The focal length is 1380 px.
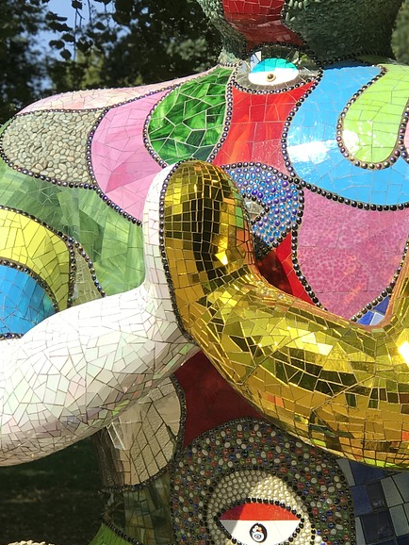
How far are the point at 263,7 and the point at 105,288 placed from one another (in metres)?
0.77

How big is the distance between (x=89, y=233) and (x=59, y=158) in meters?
0.21

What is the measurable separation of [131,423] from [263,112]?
811 mm

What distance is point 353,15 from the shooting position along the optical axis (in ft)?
11.0

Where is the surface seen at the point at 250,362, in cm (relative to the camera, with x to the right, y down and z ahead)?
(9, 18, 276)

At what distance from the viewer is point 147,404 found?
3.31m

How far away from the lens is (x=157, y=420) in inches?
130

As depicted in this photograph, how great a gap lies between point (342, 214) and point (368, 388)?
58 centimetres

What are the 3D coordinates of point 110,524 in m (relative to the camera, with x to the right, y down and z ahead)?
(-0.24, 0.63, 3.46)

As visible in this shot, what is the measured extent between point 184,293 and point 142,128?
0.71 meters

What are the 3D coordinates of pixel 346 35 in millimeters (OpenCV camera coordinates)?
(346, -578, 3392)

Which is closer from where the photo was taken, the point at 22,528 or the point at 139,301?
the point at 139,301

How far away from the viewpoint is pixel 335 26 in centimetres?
336

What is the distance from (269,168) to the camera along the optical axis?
3.19 m

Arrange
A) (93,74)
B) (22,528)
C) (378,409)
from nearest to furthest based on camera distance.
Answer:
(378,409), (22,528), (93,74)

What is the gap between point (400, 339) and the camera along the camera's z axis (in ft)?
8.84

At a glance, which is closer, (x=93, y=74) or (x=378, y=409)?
(x=378, y=409)

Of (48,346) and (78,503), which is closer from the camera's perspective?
(48,346)

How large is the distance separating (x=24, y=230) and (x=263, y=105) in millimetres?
641

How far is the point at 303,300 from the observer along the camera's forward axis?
301 centimetres

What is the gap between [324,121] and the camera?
10.6 feet

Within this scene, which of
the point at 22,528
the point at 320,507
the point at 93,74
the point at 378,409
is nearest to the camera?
the point at 378,409

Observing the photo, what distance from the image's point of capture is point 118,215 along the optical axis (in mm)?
3285
